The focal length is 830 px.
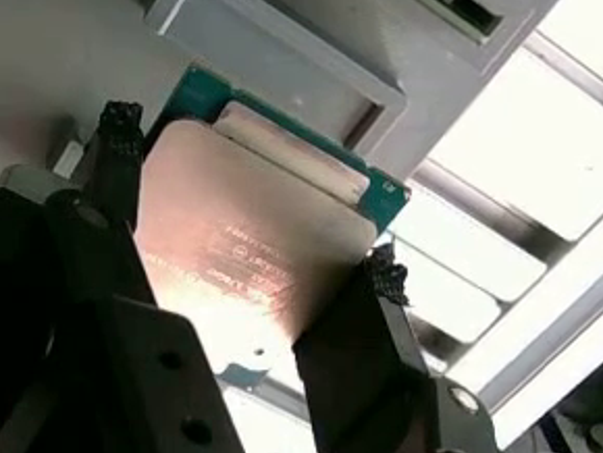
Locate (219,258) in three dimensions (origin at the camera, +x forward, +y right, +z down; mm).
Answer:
(143, -14, 6)

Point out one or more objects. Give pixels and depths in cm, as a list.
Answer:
- cpu (252,256): 14.4 cm

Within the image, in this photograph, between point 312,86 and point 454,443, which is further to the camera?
point 312,86

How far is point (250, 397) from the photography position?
0.244 metres

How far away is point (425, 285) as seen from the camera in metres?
0.231

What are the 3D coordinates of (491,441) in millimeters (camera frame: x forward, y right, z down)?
(116, 26, 30)

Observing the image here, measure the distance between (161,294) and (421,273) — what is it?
0.102 metres

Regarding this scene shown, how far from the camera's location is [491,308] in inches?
9.33

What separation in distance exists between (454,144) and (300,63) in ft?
0.168

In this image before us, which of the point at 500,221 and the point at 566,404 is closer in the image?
the point at 500,221

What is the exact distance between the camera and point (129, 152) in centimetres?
12.9

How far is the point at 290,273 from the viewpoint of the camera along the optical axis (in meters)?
0.146

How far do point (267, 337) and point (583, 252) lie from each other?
4.44 inches

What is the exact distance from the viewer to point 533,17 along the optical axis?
191 mm

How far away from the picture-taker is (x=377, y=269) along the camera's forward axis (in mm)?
146

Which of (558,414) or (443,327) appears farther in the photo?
(558,414)

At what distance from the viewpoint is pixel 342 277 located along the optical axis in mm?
148

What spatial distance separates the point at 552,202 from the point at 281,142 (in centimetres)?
10.8
